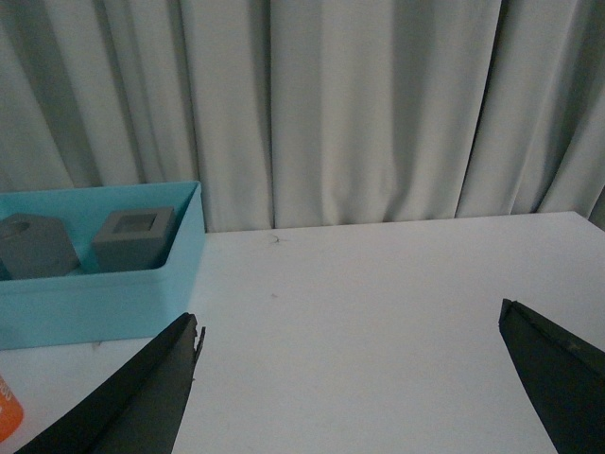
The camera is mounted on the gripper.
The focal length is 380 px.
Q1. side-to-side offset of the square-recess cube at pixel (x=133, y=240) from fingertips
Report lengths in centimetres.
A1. 22.9 centimetres left

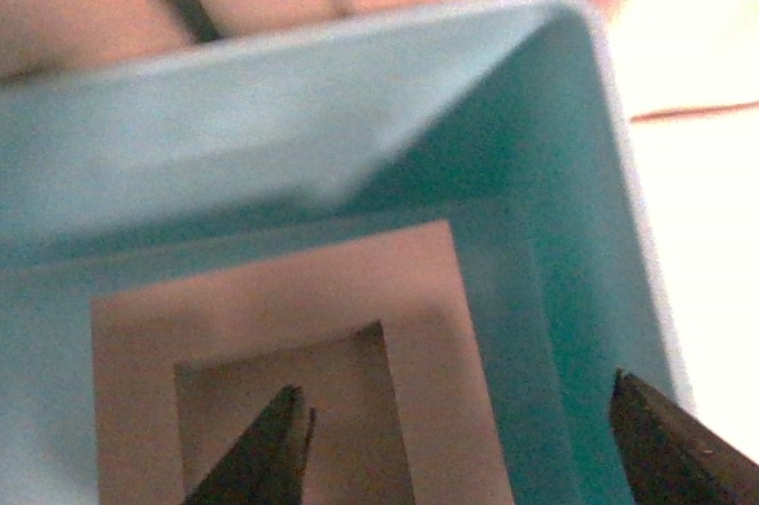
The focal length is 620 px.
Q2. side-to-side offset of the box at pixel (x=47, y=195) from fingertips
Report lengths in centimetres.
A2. 11.4 centimetres left

